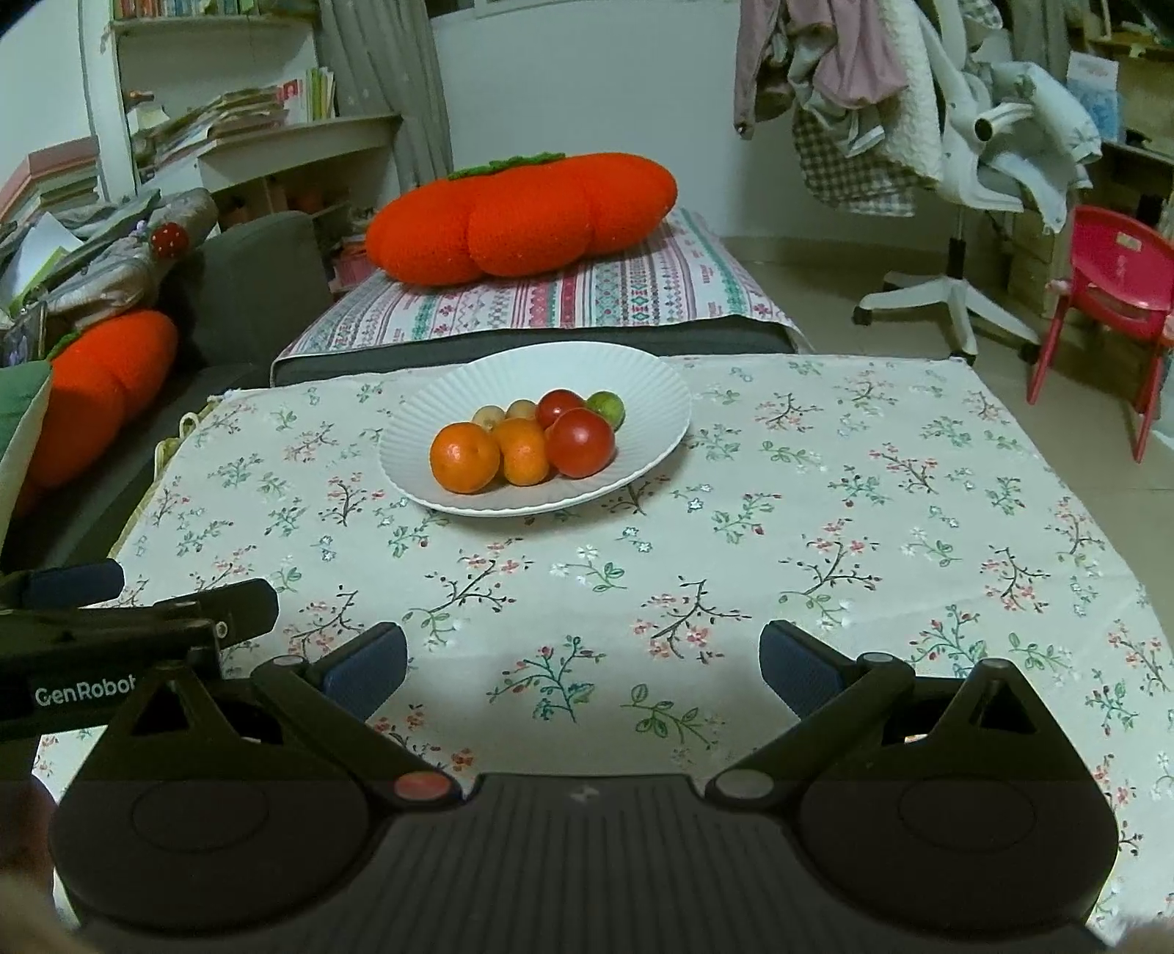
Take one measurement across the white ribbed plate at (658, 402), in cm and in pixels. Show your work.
True span ≈ 20.7 cm
Opposite edges: (381, 460), (690, 398)
Span in the image = sqrt((690 - 381)^2 + (460 - 398)^2) = 315 px
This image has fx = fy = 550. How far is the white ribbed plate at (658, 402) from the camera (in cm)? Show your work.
Depth = focal length * true span / span in the image = 550 * 20.7 / 315 = 36.1 cm
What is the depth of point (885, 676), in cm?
7.6
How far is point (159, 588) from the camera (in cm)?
31.4
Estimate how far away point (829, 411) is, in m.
0.399
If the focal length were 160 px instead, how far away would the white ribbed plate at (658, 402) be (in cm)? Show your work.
Depth = focal length * true span / span in the image = 160 * 20.7 / 315 = 10.5 cm
